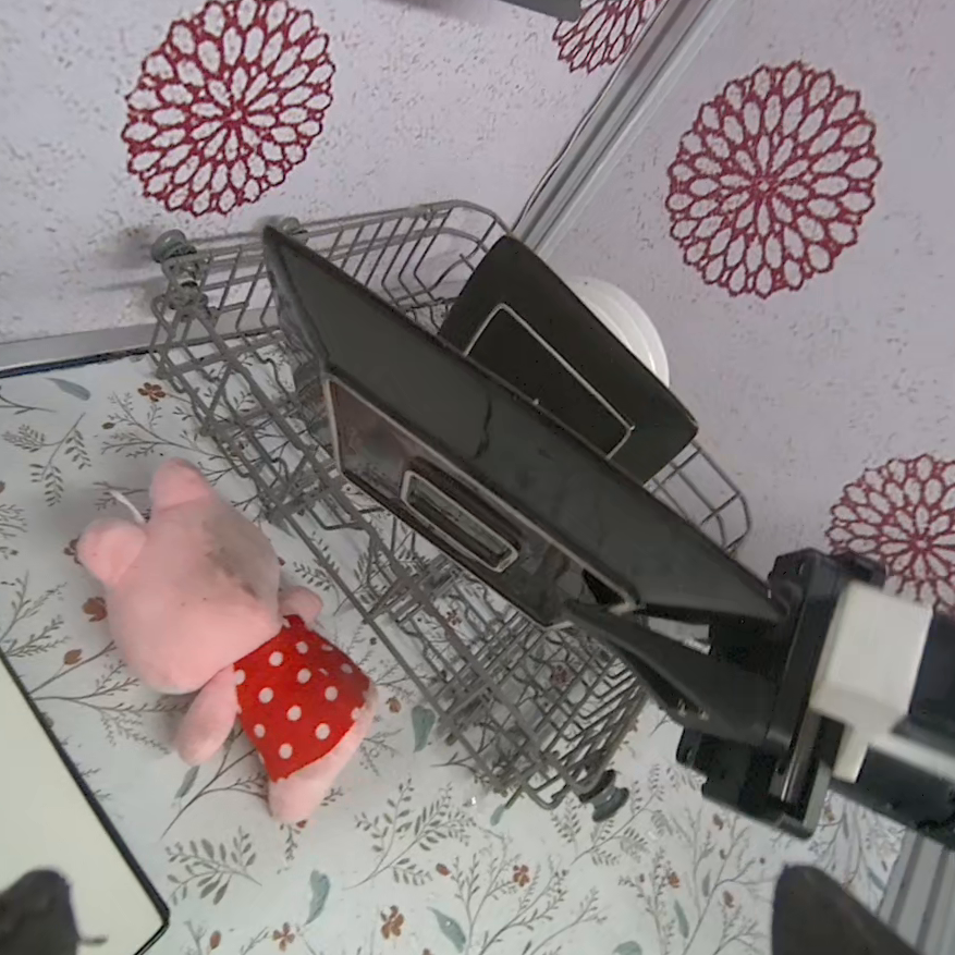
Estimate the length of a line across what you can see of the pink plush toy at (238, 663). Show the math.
True size: about 18.7 cm
Edges: (116, 519), (336, 778)
Apparent size = sqrt((336 - 116)^2 + (778 - 519)^2) = 340 px
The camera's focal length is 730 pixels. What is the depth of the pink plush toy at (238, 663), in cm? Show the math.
Distance = focal length * true size / apparent size = 730 * 18.7 / 340 = 40.1 cm
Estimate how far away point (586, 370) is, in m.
0.548
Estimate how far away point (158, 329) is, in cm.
60.4
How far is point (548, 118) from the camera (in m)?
0.784
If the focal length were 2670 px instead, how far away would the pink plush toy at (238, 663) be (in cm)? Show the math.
Distance = focal length * true size / apparent size = 2670 * 18.7 / 340 = 146.8 cm
